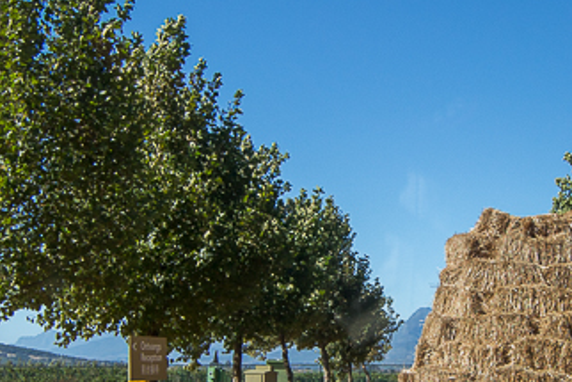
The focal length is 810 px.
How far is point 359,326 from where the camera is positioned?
43.2 metres

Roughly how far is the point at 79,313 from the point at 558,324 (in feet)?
34.0

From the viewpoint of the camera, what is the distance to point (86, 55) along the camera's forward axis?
55.6 feet

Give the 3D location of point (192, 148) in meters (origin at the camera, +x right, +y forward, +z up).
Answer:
(-2.33, 21.75, 1.08)

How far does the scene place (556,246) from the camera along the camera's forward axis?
14.1 metres

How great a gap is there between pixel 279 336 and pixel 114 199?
1919 cm

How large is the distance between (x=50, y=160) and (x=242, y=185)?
9.91 metres

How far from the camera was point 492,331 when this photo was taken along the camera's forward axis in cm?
1300

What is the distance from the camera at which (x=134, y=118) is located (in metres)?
17.3

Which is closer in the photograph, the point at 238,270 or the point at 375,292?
the point at 238,270

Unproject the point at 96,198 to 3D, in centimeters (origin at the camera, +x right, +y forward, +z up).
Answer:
(-365, 1681, -17)

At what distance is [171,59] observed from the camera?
24.1m

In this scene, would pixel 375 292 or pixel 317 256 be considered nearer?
pixel 317 256

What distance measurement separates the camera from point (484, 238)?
14803mm

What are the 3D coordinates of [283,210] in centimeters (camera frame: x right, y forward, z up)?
(-2, 3499, -87)

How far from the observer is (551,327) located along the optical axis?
1249 cm

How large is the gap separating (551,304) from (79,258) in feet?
29.6

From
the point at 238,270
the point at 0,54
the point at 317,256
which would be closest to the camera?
the point at 0,54

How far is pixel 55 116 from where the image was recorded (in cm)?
1603

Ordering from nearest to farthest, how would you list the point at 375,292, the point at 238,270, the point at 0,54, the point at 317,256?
the point at 0,54
the point at 238,270
the point at 317,256
the point at 375,292

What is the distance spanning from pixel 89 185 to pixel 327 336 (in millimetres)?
25506

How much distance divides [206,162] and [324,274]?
13.1 metres
